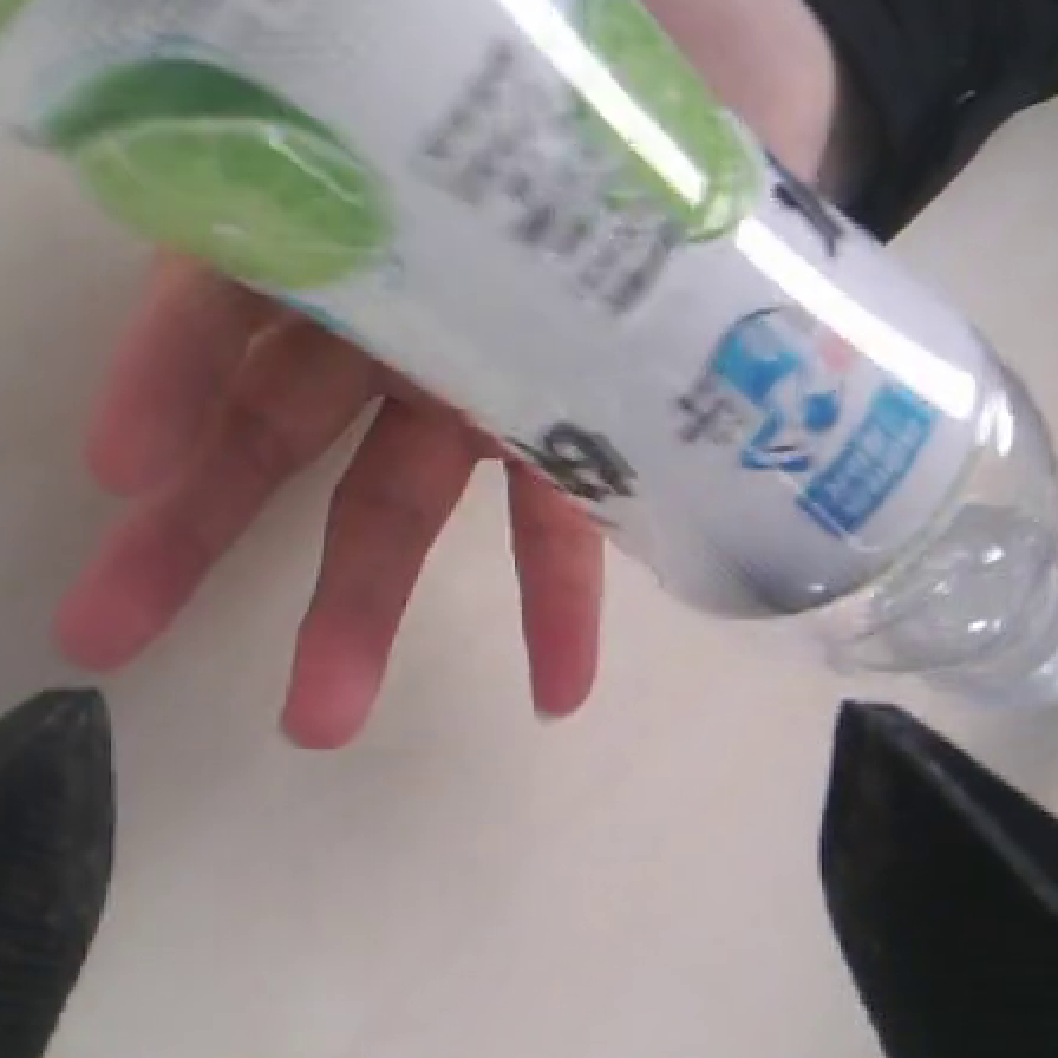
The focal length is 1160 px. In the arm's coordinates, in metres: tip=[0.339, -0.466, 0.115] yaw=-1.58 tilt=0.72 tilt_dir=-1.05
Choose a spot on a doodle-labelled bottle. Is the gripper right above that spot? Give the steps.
Doodle-labelled bottle: pixel (464, 157)
Going straight down, the gripper lands at: (133, 648)
Offset right in the picture ~ -0.011 m, ignoring height (the point only appears right of the landing spot because of the viewpoint)
Offset up in the picture ~ 0.060 m
Picture right, in the arm's axes = (cos(yaw), sin(yaw)) = (cos(-1.58), sin(-1.58)) = (-0.009, -1.000)
Picture up, in the arm's axes = (-sin(yaw), cos(yaw)) = (1.000, -0.009)
Move = offset right * picture right + offset up * picture up = -0.011 * (-0.009, -1.000) + 0.060 * (1.000, -0.009) = (0.060, 0.010) m
New position = tip + move = (0.339, -0.466) + (0.060, 0.010) = (0.399, -0.456) m
Distance to move = sqrt(0.060**2 + 0.010**2) = 0.061 m
Lined up (within 0.02 m)? 0.061 >= 0.02, so no
